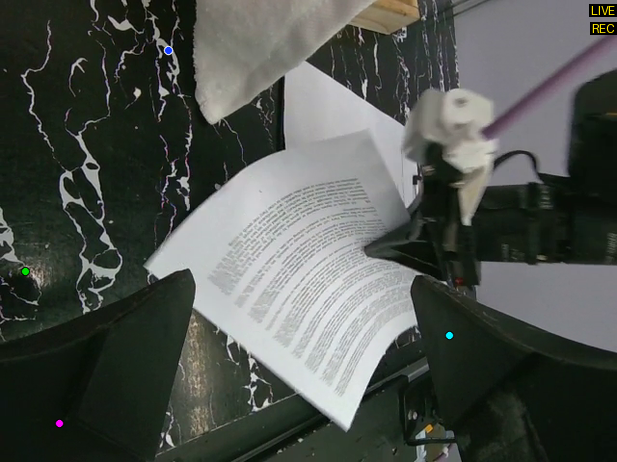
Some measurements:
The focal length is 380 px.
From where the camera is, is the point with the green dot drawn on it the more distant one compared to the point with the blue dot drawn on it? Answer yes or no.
No.
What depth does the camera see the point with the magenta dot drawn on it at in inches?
2.7 inches.
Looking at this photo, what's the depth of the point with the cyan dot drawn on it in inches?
4.4 inches.
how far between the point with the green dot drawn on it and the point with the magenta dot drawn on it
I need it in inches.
7.3 inches.
